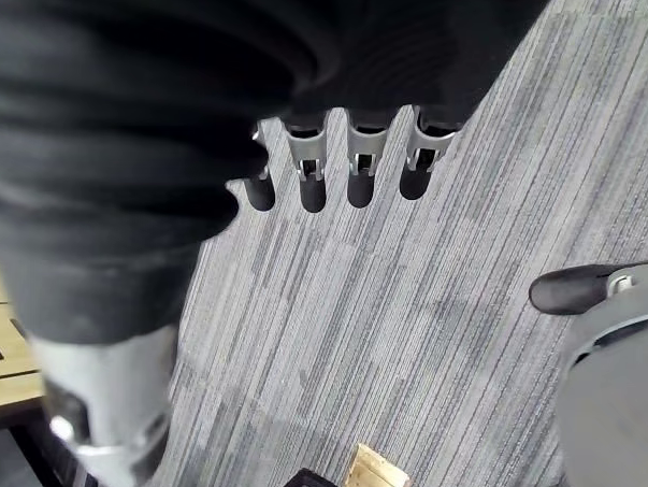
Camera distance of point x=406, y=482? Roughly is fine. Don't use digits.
five hundred eighty-nine millimetres

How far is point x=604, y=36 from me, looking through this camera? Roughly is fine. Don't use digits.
five hundred twenty-five millimetres

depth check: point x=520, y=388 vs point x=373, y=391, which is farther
point x=373, y=391

